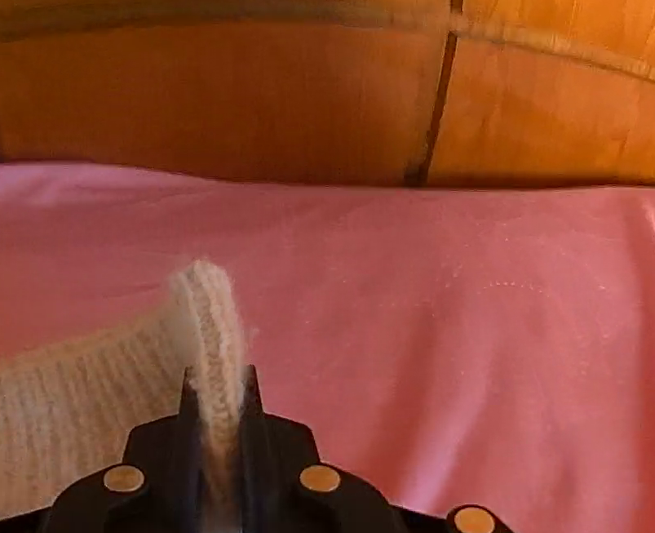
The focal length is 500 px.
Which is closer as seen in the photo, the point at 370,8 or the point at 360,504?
the point at 360,504

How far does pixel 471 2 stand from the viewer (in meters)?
0.360

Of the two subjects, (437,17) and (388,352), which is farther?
(437,17)

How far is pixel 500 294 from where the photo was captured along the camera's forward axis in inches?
12.16

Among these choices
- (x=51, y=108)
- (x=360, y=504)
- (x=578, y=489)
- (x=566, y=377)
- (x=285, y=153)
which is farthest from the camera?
(x=285, y=153)

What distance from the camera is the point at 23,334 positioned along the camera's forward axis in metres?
0.234

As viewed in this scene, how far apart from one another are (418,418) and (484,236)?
0.547 ft

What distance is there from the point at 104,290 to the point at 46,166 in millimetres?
156

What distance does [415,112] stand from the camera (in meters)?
0.420

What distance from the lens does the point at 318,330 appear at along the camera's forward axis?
269 mm

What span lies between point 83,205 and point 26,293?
92 mm

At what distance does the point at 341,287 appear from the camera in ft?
0.970

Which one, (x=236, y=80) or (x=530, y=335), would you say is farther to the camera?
(x=236, y=80)

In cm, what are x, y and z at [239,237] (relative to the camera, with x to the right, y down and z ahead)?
(-5.6, -1.9, 31.8)

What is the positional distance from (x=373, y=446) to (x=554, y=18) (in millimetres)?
385

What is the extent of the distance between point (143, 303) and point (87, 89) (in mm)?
194

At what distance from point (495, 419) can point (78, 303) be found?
0.233m

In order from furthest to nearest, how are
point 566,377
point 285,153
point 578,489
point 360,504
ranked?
1. point 285,153
2. point 566,377
3. point 578,489
4. point 360,504

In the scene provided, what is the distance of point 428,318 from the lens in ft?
0.934

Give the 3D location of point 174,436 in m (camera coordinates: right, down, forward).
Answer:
(-0.028, 0.032, 0.088)

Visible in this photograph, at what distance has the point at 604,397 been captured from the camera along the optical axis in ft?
0.831

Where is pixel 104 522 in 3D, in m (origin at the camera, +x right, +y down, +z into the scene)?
(-0.030, 0.038, 0.061)

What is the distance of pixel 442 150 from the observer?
0.452 m
